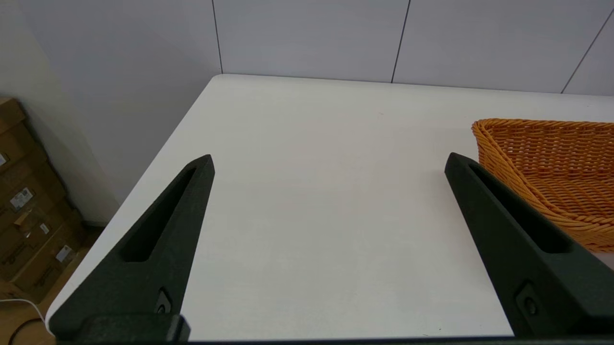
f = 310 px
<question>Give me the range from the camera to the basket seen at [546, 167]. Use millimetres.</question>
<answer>I'd say 462 millimetres.</answer>
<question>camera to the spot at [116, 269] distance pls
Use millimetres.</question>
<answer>The spot at [116, 269] sits about 70 millimetres away.</answer>
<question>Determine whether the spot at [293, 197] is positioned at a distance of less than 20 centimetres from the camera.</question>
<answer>no</answer>
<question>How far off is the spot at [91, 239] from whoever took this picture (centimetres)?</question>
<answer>Looks like 118.4 centimetres.</answer>
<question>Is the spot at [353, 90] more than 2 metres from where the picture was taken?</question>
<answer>no</answer>
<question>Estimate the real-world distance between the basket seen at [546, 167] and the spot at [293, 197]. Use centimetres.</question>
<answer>Best guess: 38.3 centimetres.</answer>
